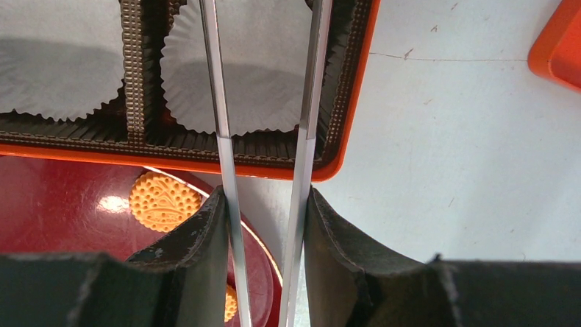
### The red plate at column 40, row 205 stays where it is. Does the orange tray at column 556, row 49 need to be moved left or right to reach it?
left

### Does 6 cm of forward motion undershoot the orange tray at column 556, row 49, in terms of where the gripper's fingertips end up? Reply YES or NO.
YES

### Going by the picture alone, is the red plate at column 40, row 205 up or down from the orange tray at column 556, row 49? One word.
down

